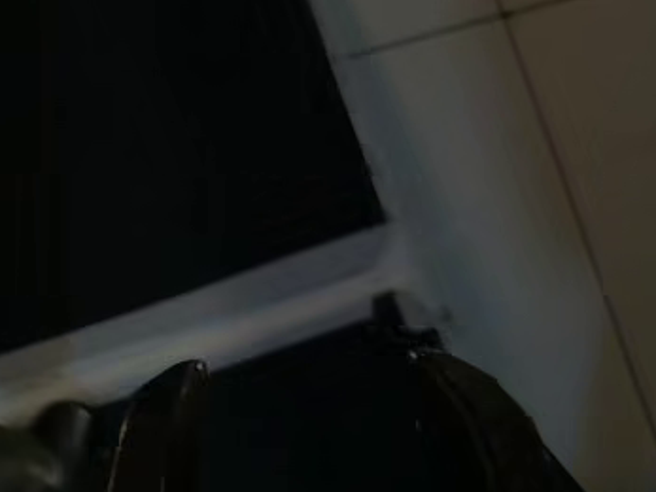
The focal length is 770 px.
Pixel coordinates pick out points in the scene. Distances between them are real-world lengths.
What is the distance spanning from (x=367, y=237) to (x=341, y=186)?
3.7 cm

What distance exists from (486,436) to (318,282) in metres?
0.393

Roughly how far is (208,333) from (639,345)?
342 millimetres

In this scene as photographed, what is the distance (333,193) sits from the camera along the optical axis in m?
0.491

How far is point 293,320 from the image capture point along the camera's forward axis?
469mm

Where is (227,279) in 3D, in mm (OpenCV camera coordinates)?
(-63, 21, 462)

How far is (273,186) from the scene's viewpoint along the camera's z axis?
0.478m

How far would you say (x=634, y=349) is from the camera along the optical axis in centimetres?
59.7

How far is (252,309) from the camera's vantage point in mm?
463

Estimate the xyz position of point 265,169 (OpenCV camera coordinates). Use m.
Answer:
(-0.041, -0.048, 0.478)

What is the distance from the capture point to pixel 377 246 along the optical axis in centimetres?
49.7

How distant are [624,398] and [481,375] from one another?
0.537m

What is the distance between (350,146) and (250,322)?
0.136 m

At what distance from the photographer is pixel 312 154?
49.1cm

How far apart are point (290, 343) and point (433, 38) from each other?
0.251 metres

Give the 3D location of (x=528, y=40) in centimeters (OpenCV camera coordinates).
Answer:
(15.2, -15.8, 60.2)

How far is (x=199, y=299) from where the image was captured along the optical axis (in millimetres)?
456

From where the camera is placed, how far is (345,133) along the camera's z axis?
0.504 m
